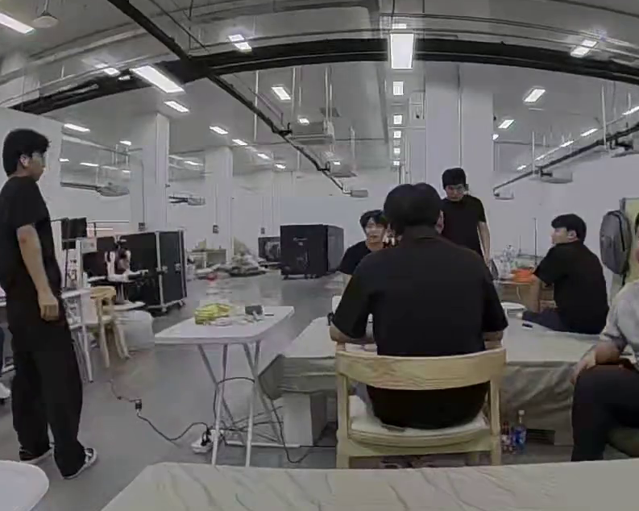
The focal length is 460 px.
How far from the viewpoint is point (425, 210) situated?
149.9 centimetres

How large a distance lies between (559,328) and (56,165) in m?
6.750

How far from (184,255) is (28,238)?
5.634 m

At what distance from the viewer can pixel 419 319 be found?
4.452 feet

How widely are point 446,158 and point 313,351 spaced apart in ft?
16.543

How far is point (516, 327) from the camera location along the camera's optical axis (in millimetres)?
2659

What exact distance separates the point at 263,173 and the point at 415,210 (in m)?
6.891

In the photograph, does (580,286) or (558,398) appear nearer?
(558,398)

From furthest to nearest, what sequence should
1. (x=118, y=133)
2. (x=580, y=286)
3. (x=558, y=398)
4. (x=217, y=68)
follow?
(x=118, y=133) > (x=217, y=68) > (x=580, y=286) > (x=558, y=398)

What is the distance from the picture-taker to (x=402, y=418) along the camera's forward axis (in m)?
1.348

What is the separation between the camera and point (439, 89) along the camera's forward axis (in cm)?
647.5

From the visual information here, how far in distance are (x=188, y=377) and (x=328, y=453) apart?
183.8 centimetres

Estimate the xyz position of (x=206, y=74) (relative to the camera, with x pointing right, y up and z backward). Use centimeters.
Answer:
(-166.6, 266.2, -637.9)

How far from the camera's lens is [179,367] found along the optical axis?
382.1 centimetres

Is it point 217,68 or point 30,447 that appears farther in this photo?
point 217,68

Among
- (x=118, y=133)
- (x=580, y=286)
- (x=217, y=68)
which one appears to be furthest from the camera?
(x=118, y=133)

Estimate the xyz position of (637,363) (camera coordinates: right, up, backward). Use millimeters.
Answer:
(1162, -351, -1370)

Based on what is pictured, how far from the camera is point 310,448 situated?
2.136 m

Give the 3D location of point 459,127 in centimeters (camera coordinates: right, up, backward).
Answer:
(197.5, 193.3, -642.3)

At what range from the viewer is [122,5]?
4263mm

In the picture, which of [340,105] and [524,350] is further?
[340,105]

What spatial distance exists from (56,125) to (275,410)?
618.2 centimetres

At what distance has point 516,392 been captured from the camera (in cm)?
187.5
